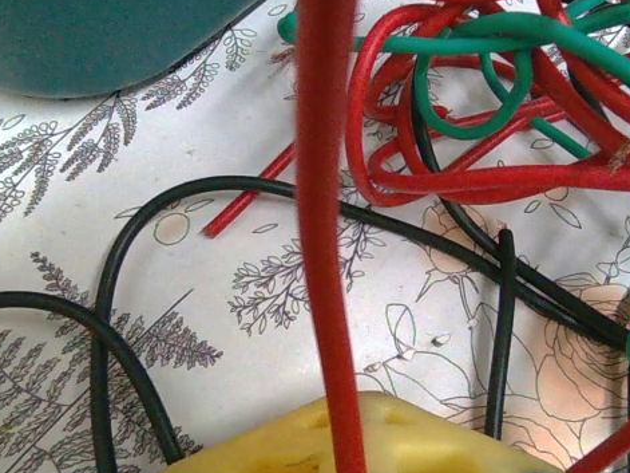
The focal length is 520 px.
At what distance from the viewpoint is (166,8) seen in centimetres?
12.0

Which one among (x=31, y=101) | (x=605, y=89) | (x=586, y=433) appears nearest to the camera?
(x=605, y=89)

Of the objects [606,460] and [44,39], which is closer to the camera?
[606,460]

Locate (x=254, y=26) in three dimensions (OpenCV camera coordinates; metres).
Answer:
(-0.017, -0.061, 0.151)

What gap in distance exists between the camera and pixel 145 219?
12.0 cm

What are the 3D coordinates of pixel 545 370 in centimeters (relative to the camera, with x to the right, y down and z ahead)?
(4.8, 2.8, 10.5)

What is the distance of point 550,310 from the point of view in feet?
0.357

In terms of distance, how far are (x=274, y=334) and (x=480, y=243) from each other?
5.0 cm

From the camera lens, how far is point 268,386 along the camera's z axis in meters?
0.105

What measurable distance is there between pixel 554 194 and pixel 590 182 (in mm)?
55

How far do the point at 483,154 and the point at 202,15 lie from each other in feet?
0.256

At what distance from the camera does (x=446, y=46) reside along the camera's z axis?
0.278 ft

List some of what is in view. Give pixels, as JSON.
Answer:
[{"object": "red cable", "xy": [323, 176]}]

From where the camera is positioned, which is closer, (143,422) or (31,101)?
(143,422)

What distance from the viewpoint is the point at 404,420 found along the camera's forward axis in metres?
0.080

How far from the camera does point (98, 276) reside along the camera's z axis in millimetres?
117

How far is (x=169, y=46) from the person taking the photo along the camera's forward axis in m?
0.129

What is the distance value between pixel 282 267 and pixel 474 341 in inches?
1.74
